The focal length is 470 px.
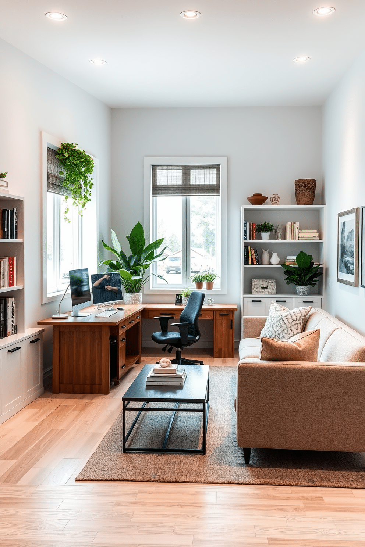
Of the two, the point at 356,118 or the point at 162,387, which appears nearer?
the point at 162,387

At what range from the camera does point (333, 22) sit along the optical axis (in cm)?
367

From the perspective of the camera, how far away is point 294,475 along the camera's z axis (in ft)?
9.11

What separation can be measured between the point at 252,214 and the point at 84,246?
2.22 m

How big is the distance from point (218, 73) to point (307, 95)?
1.35 meters

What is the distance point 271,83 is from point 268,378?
12.1ft

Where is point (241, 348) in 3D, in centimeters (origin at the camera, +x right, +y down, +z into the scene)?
(56, 71, 441)

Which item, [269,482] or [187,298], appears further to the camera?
[187,298]

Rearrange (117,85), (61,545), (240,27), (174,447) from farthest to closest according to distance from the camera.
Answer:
1. (117,85)
2. (240,27)
3. (174,447)
4. (61,545)

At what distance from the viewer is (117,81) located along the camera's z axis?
5137 mm

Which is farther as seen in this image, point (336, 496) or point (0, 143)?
point (0, 143)

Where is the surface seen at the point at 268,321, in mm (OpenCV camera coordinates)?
(785, 434, 4242)

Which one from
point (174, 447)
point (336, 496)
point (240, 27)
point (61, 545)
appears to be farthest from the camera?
point (240, 27)

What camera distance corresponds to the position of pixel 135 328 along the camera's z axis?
5.55 m

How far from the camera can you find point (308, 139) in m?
6.06

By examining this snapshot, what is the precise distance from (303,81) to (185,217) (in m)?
2.23

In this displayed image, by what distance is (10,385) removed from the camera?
3734mm

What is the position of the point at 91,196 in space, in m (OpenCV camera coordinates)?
(-1.12, -0.95, 5.73)

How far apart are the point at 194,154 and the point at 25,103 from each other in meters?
2.56

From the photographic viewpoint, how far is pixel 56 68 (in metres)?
4.66

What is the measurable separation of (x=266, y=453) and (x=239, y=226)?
143 inches

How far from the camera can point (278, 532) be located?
7.28ft

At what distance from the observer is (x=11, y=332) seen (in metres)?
3.91
